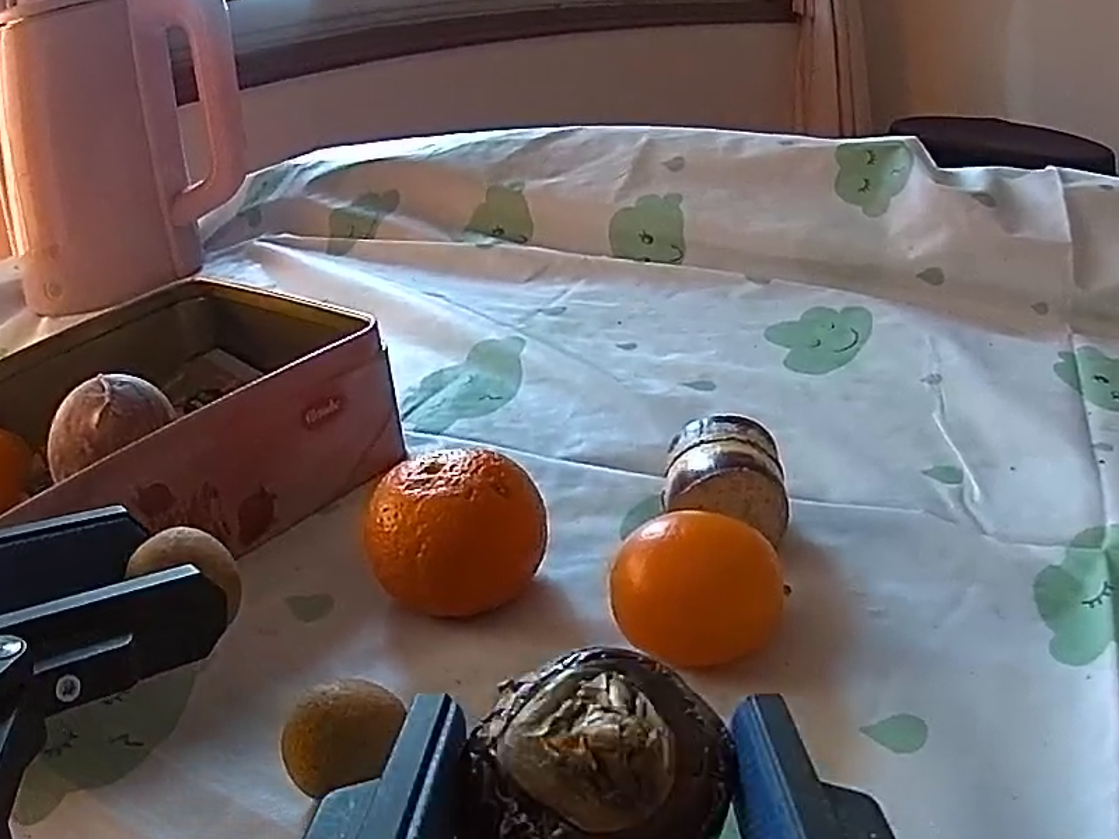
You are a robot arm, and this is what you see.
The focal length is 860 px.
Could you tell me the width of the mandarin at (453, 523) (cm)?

About 4.6 centimetres across.

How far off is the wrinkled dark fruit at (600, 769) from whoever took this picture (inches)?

Its depth is about 4.0 inches.

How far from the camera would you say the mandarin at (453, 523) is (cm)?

Its depth is about 20.1 centimetres.

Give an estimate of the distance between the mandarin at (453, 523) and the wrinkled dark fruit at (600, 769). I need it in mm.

That's roughly 108 millimetres.

